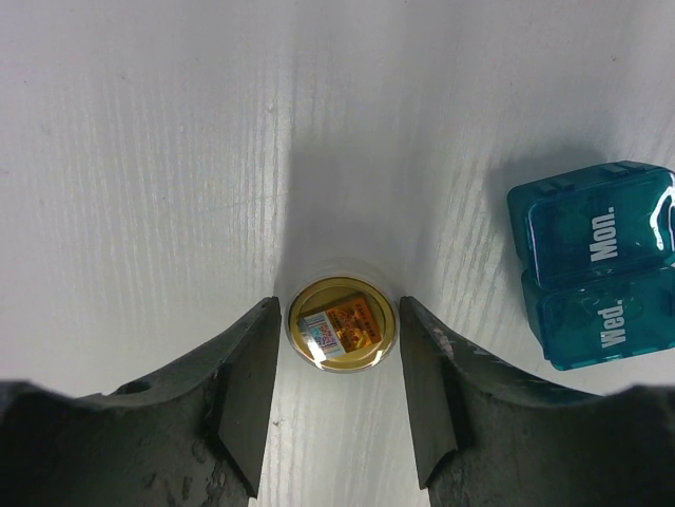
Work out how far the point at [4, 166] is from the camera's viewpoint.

Roughly 14.3 cm.

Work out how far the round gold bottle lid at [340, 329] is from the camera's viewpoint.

Roughly 13.0 cm.

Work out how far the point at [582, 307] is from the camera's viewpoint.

Roughly 12.0 cm.

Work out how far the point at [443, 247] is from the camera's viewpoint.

Roughly 14.1 cm.

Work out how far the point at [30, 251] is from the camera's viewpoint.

Roughly 15.4 cm.

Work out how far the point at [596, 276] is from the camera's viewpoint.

Roughly 11.6 cm.

